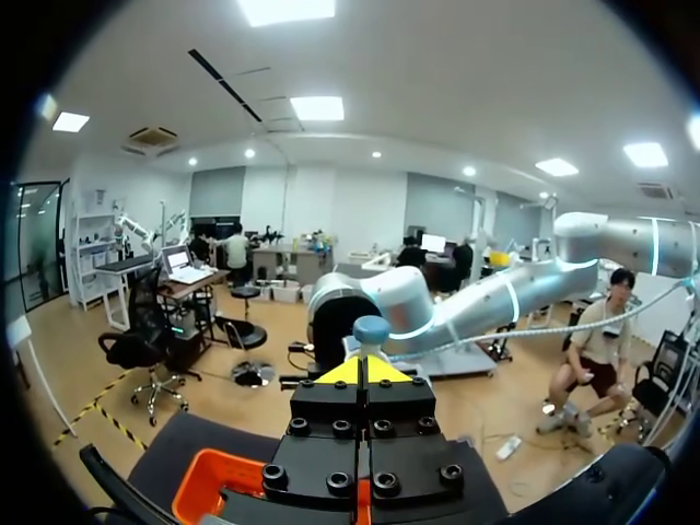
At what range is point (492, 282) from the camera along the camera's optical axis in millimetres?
369

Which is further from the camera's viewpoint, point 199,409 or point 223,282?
point 223,282

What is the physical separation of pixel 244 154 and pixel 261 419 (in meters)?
4.389

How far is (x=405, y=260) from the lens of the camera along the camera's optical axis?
3876 millimetres

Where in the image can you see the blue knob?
[371, 329]

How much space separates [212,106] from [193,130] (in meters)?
0.893

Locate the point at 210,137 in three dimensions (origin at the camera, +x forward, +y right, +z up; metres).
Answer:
(2.692, -2.447, 2.217)

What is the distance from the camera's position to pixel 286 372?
1738 mm

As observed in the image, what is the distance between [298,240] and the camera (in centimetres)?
382.8

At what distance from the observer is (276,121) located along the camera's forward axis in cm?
257.0

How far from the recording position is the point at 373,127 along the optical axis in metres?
2.830

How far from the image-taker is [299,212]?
182.22 inches

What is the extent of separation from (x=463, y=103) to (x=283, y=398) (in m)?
3.158

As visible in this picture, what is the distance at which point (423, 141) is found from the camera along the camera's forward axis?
10.247 feet

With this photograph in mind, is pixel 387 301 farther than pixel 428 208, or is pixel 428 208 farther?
pixel 428 208

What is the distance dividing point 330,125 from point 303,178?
6.141 feet

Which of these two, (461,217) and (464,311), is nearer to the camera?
(464,311)

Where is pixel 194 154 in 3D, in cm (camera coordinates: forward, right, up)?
(306.1, -311.0, 221.5)
